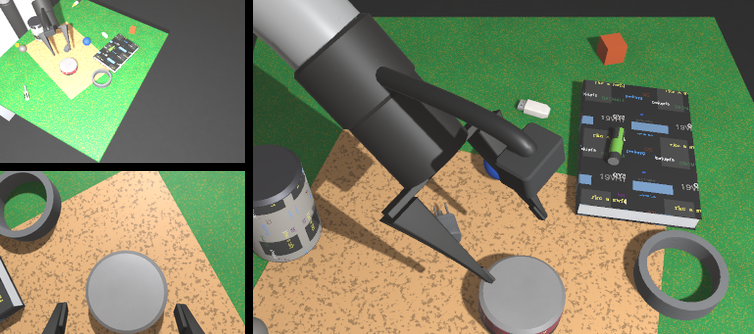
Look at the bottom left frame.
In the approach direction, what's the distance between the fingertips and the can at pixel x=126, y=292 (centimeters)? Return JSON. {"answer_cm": 5.8}
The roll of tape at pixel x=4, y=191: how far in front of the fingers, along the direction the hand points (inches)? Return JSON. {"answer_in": 7.6}
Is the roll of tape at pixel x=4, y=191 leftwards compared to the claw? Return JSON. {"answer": true}
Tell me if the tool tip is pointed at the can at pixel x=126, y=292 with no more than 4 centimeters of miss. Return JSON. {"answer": false}
